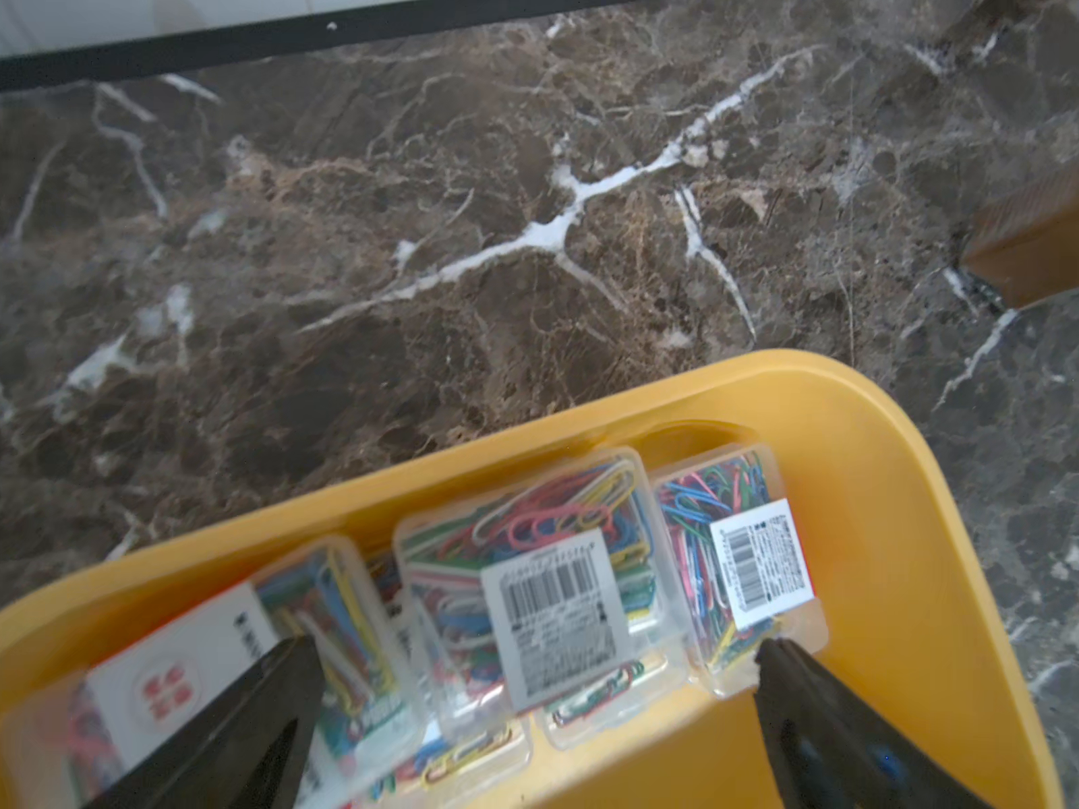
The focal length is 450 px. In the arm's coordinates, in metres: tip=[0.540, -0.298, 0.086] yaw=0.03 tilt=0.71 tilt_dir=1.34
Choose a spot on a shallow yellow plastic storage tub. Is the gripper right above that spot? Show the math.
Shallow yellow plastic storage tub: pixel (921, 652)
Where the gripper would land: (525, 645)
Gap right in the image ≈ 0.125 m
Gap up in the image ≈ -0.012 m
Image right, in the arm's axes = (cos(yaw), sin(yaw)) = (cos(0.03), sin(0.03)) = (1.000, 0.030)
Image up, in the arm's axes = (-sin(yaw), cos(yaw)) = (-0.030, 1.000)
Move = gap right × image right + gap up × image up = 0.125 × (1.000, 0.030) + (-0.012) × (-0.030, 1.000) = (0.125, -0.008) m
Goal = tip + move = (0.540, -0.298) + (0.125, -0.008) = (0.665, -0.306) m
Length of the move = √(0.125² + (-0.008)²) = 0.125 m
Lined up (within 0.02 m)? 0.125 ≥ 0.02, so no
